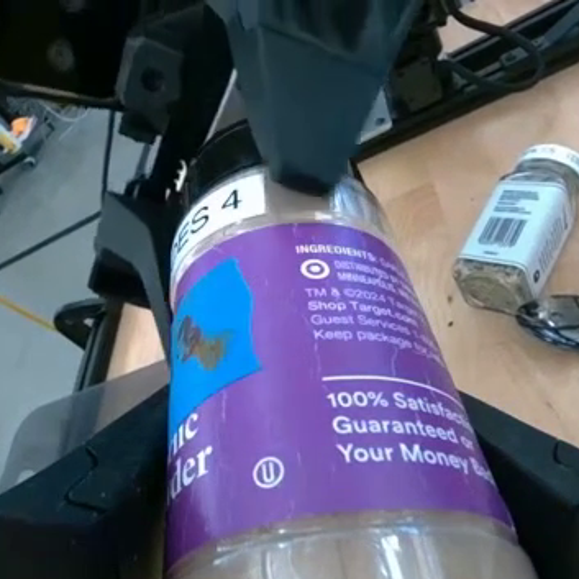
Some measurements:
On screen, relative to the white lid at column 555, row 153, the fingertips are lower.
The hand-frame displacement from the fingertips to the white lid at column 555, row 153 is 7.2 inches right, 1.2 inches up and 9.7 inches forward.
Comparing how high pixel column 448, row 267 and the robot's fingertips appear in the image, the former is higher.
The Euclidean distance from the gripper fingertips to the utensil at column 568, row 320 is 9.9 inches.
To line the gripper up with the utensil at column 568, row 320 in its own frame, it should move 6.6 inches right and 2.2 inches down.
